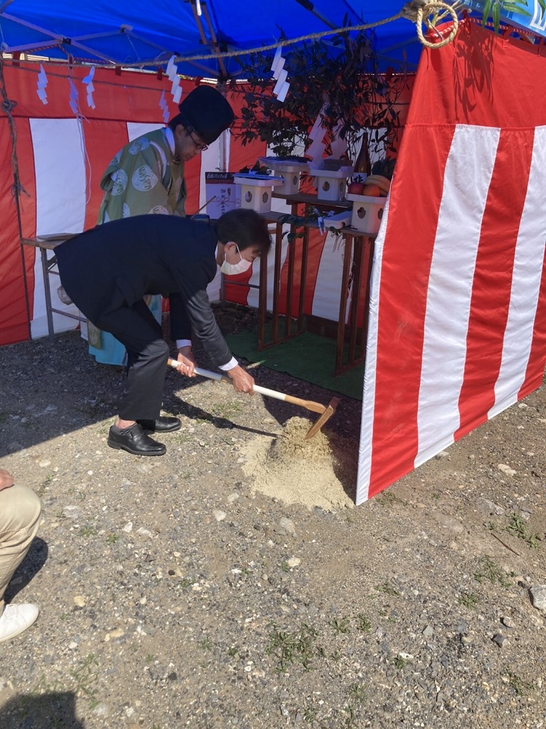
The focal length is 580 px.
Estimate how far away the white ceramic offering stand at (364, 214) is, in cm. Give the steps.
Edges: (366, 195), (366, 233)
Real size ~ 23.6 cm
Size in the image = 233 - 195 = 38 px
Distance from the camera = focal length * real size / size in the image = 580 * 23.6 / 38 = 360.2 cm
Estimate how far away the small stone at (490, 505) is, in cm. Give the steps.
Edges: (477, 499), (504, 514)
Real size ~ 14.7 cm
Size in the image = sqrt((504 - 477)**2 + (514 - 499)**2) = 31 px
Distance from the camera = focal length * real size / size in the image = 580 * 14.7 / 31 = 275.0 cm
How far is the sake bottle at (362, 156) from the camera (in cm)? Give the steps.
Edges: (365, 132), (361, 180)
Real size ~ 33.7 cm
Size in the image = sqrt((365 - 361)**2 + (180 - 132)**2) = 48 px
Distance from the camera = focal length * real size / size in the image = 580 * 33.7 / 48 = 407.2 cm
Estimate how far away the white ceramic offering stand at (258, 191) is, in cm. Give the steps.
Edges: (234, 182), (281, 182)
Real size ~ 33.7 cm
Size in the image = 281 - 234 = 47 px
Distance from the camera = focal length * real size / size in the image = 580 * 33.7 / 47 = 415.9 cm
